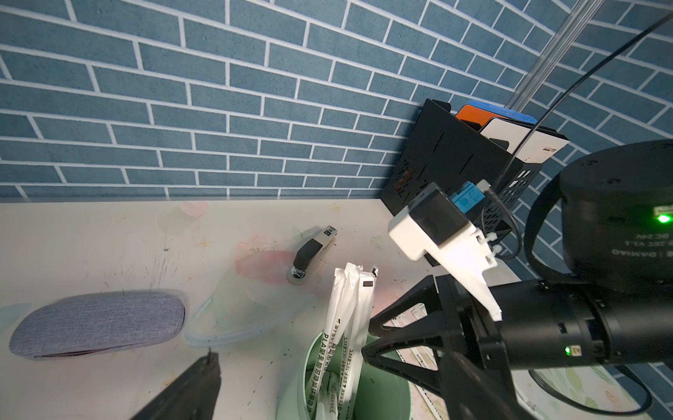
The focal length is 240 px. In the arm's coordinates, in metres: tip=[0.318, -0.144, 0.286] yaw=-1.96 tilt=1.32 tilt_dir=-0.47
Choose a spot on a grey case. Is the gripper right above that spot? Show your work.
Grey case: pixel (97, 323)
Going straight down, the gripper lands: below the picture
Gap right in the picture: about -0.216 m
Gap up in the picture: about 0.100 m
Picture right, in the arm's axes = (cos(yaw), sin(yaw)) = (cos(-1.96), sin(-1.96)) = (-0.379, -0.925)
Picture up, in the arm's axes = (-sin(yaw), cos(yaw)) = (0.925, -0.379)
Move = gap right * picture right + gap up * picture up = -0.216 * (-0.379, -0.925) + 0.100 * (0.925, -0.379) = (0.174, 0.162) m
Goal = tip + move = (0.318, -0.144) + (0.174, 0.162) = (0.492, 0.018) m
Length of the move = sqrt(0.174^2 + 0.162^2) = 0.238 m
Lined up (within 0.02 m)? 0.238 >= 0.02, so no
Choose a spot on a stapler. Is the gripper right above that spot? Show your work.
Stapler: pixel (312, 250)
Going straight down, the gripper lands: below the picture
Gap right in the picture: about 0.037 m
Gap up in the picture: about 0.251 m
Picture right, in the arm's axes = (cos(yaw), sin(yaw)) = (cos(-1.96), sin(-1.96)) = (-0.379, -0.925)
Picture up, in the arm's axes = (-sin(yaw), cos(yaw)) = (0.925, -0.379)
Move = gap right * picture right + gap up * picture up = 0.037 * (-0.379, -0.925) + 0.251 * (0.925, -0.379) = (0.218, -0.129) m
Goal = tip + move = (0.318, -0.144) + (0.218, -0.129) = (0.536, -0.273) m
Length of the move = sqrt(0.218^2 + (-0.129)^2) = 0.253 m
Lined up (within 0.02 m)? 0.253 >= 0.02, so no
